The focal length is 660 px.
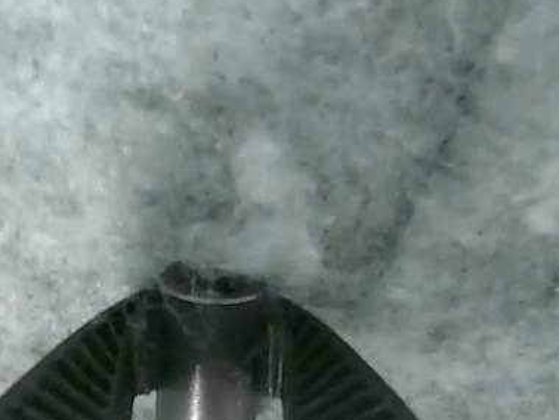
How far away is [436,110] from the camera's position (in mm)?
106

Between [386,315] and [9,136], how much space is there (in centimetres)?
7.1

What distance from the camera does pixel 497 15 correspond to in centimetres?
10.1

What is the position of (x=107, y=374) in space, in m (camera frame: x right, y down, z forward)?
(-0.025, 0.024, 0.098)

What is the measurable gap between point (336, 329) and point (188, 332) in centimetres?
2.7

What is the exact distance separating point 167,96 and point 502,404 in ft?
0.264

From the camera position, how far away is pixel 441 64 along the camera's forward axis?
10.3 centimetres

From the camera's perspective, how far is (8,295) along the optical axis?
4.60 inches

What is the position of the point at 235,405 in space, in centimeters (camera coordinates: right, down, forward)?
(-0.7, 3.3, 11.2)

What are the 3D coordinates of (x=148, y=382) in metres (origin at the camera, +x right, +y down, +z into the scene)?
(-0.022, 0.028, 0.109)

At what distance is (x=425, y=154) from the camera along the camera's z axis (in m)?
0.108

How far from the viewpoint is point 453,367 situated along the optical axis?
0.396 feet

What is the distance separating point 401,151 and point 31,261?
0.066 meters

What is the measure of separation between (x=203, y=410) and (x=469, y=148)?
0.199 ft

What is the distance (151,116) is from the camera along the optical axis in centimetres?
10.6

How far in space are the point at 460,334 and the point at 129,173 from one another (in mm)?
64

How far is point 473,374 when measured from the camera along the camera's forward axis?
12.1cm

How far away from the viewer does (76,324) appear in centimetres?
11.9
